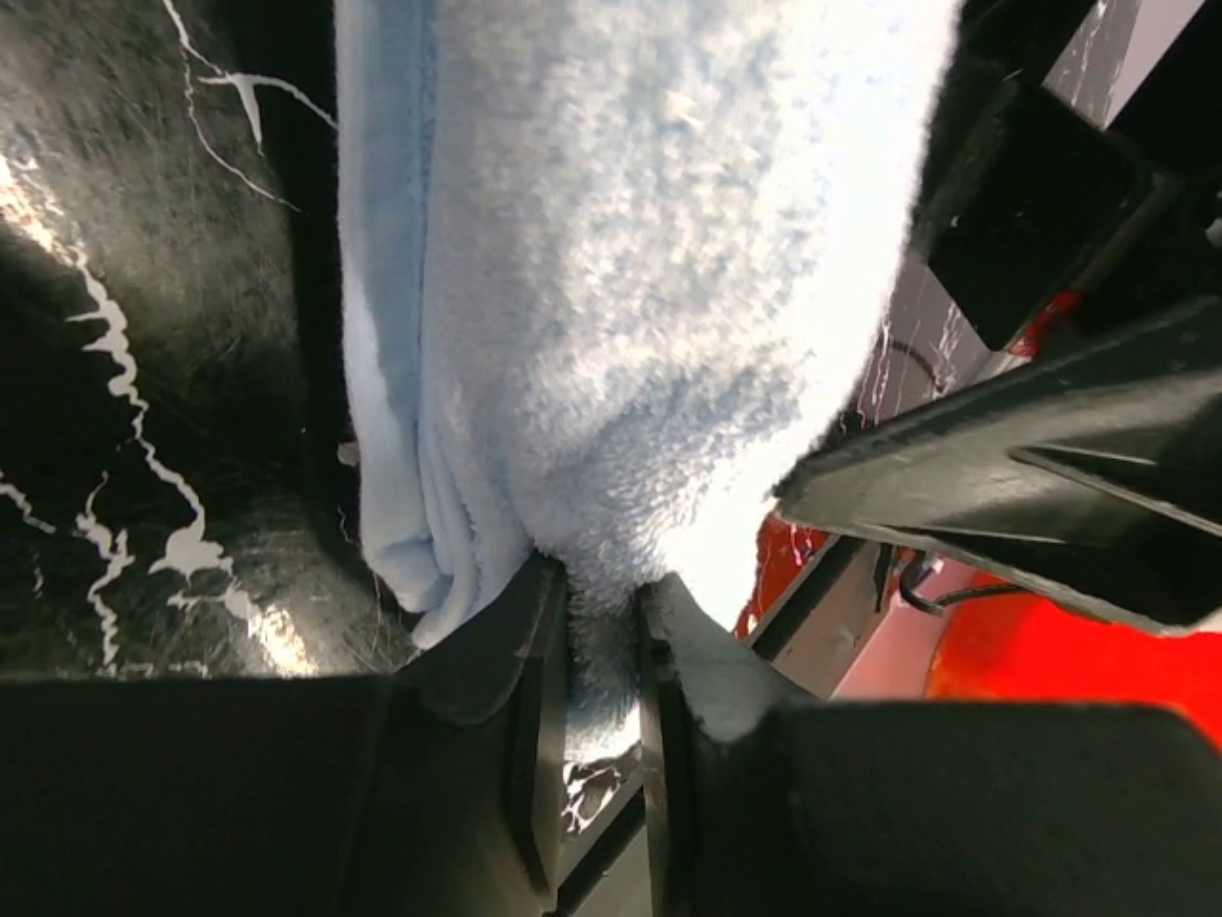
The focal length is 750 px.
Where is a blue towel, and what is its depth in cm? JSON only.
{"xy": [621, 276], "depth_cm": 10.4}
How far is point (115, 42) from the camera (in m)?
0.088
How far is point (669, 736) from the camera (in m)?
0.066
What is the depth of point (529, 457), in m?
0.117
